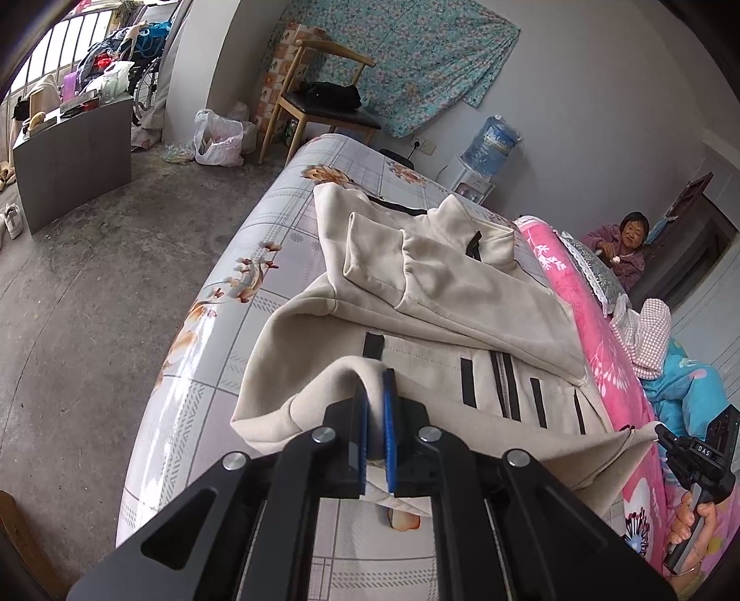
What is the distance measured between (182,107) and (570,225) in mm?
2879

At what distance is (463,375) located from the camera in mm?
274

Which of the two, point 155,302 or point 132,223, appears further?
point 132,223

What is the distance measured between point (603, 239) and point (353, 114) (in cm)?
151.2

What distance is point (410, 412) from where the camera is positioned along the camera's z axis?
3.65 inches

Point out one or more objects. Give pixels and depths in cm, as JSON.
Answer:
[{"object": "wooden chair", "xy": [336, 116], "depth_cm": 96.2}, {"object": "bed", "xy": [258, 240], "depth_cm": 27.6}]

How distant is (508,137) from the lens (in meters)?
1.345

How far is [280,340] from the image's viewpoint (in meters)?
0.194

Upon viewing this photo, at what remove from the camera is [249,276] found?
24.2 cm

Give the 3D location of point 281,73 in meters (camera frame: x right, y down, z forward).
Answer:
(-0.489, -1.310, 1.103)

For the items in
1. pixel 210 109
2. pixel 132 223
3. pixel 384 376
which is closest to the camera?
pixel 384 376

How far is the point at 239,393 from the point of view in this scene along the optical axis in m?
0.177

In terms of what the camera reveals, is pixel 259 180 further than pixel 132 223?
Yes

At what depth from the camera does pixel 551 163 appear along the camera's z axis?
5.182 ft

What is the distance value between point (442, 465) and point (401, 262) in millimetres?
259

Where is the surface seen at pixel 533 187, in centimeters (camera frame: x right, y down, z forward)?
(123.2, -93.9, 175.1)

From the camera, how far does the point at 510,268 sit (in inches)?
18.98

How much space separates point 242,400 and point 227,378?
29mm
